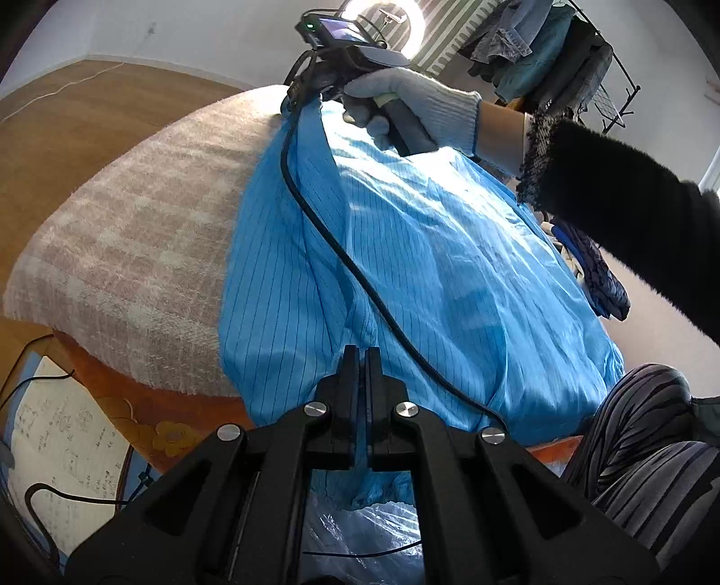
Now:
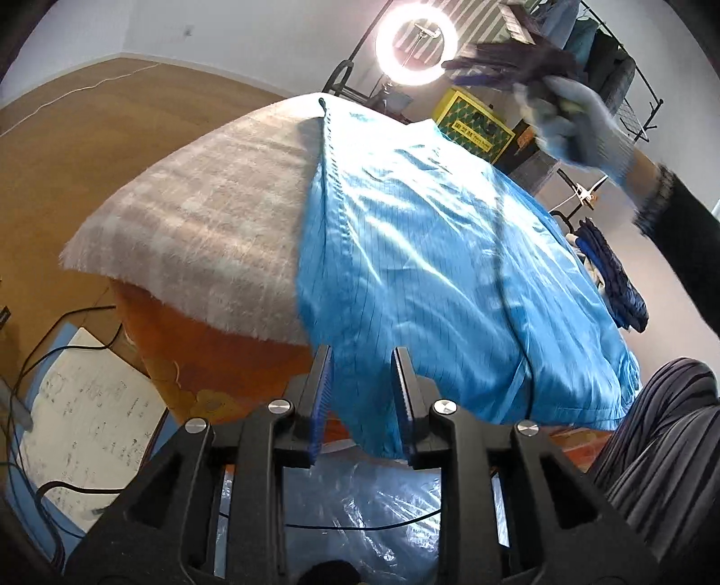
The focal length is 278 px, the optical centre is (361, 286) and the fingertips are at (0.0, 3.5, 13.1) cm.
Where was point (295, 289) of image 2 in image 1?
[217, 339]
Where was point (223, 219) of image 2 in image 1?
[140, 252]
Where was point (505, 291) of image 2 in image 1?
[479, 307]
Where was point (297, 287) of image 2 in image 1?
[218, 336]
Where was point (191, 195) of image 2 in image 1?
[111, 222]
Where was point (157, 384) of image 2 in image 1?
[114, 421]
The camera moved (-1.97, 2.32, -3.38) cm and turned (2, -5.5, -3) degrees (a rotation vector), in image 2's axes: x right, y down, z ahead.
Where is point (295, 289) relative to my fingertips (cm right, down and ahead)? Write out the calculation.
In image 1: (217, 339)
Lens distortion: too large to triangulate
Depth ≈ 15.2 cm
Right of the camera = (x − centre x) × depth ÷ focal length = (295 − 361) × 15.2 ÷ 278 = -3.6 cm
Down from the camera = (y − centre y) × depth ÷ focal length = (289 − 286) × 15.2 ÷ 278 = 0.2 cm
Offset = (right, down, depth) − fingertips = (-3.6, 0.2, 15.2) − (0.0, 3.5, 13.1) = (-3.6, -3.3, 2.1) cm
If I closed now, would that point be between the fingertips? no
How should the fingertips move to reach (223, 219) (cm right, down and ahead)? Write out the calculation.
In image 1: (140, 252)
Lens distortion: too large to triangulate
Depth ≈ 16.2 cm
Right of the camera ≈ -9.0 cm
Down from the camera ≈ -4.4 cm
Offset = (right, down, depth) − fingertips = (-9.0, -4.4, 16.2) − (0.0, 3.5, 13.1) = (-9.0, -7.9, 3.1) cm
If I closed now, would that point be between the fingertips? no
